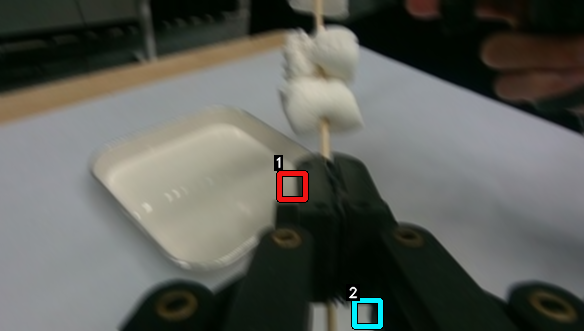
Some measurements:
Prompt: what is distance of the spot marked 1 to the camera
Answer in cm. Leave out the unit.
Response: 28.9

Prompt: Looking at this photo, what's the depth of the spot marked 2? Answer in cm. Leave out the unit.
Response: 20.9

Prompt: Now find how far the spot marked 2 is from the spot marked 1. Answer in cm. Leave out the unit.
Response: 12.0

